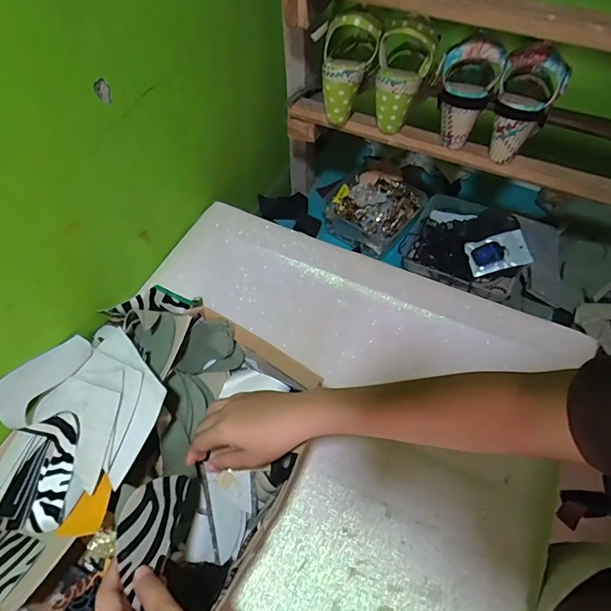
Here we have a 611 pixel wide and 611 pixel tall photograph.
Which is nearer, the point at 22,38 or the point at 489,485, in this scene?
the point at 22,38

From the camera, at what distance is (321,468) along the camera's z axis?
0.533 m

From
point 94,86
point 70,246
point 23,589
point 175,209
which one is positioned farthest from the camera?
point 175,209

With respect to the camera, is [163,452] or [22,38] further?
[163,452]

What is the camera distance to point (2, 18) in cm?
38.0

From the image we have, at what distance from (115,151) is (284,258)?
27.3cm

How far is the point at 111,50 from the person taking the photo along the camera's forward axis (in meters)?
0.486

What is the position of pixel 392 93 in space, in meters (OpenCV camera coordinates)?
(0.120, -0.294, 0.623)

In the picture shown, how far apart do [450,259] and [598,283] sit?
0.847 ft

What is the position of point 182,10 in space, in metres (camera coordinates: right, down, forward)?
(-0.155, -0.372, 0.568)

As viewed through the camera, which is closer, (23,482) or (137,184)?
(23,482)

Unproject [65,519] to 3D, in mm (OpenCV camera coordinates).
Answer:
(-227, 202, 426)

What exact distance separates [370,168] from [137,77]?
489 mm

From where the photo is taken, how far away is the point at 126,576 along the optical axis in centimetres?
34.4

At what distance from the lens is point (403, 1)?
555mm

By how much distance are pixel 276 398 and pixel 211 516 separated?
0.531 ft

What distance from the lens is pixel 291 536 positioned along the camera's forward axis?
495 millimetres

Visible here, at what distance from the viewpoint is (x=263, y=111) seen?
0.814 m

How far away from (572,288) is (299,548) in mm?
627

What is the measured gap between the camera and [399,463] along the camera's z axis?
21.24 inches

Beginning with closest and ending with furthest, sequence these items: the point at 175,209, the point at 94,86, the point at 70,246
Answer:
1. the point at 94,86
2. the point at 70,246
3. the point at 175,209

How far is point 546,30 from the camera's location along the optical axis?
51.5 cm

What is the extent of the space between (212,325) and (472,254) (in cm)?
48.9
